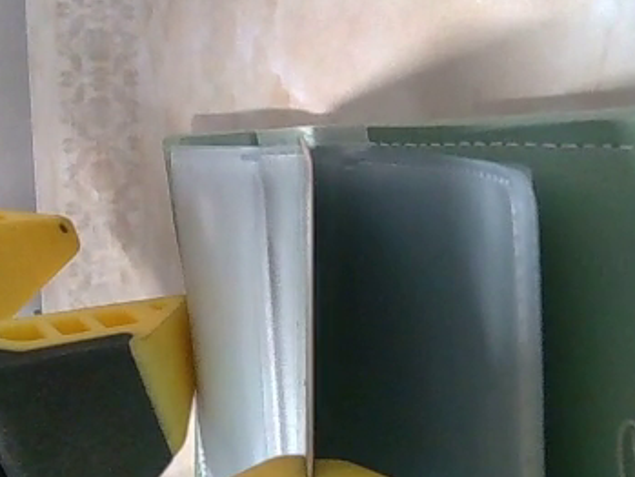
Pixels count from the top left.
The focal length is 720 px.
1. what is distance of pixel (153,24) to the camera
[centimetres] Answer in JSON.
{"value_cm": 23.1}
2. Which is further into the scene, pixel (388,157) or pixel (157,64)? Answer in JSON.
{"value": "pixel (157,64)"}
3. quick q: pixel (554,266) under 10 centimetres from the cam? Answer in JSON.
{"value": true}
4. What's the length of the vector from pixel (157,64) to pixel (153,24), in centimetres? Answer in JSON.
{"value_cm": 1.3}
5. How far is pixel (606,332) from where the picture was taken, in centimetres? Answer in JSON.
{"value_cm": 7.6}
6. Compute the depth of pixel (419,39) in camera coordinates. [centimetres] Answer in JSON.
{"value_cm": 10.5}
7. Give me the direct distance from pixel (606,332) to pixel (419,39). [centimetres] Answer in JSON.
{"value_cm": 5.1}
8. camera to pixel (161,161) distance pls
[centimetres] Answer in JSON.
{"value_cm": 23.6}
